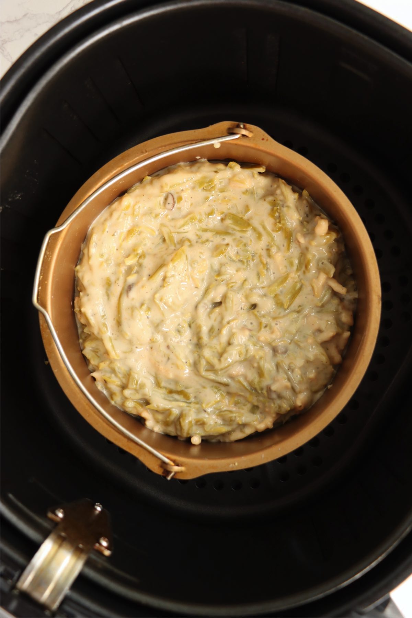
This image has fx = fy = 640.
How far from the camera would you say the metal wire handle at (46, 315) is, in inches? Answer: 12.7
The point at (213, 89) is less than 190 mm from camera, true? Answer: no
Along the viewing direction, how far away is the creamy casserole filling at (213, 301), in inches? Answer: 14.0
